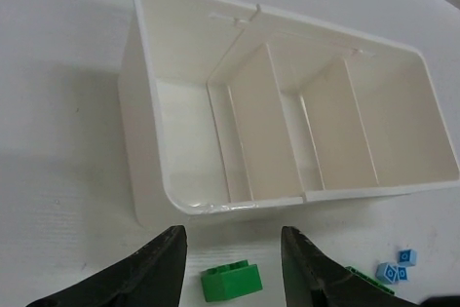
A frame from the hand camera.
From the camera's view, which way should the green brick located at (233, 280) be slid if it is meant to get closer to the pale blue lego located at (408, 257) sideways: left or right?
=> right
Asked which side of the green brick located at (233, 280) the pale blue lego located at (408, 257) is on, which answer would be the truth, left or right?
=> right
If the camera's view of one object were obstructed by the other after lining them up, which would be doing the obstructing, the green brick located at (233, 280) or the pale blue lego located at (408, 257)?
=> the green brick
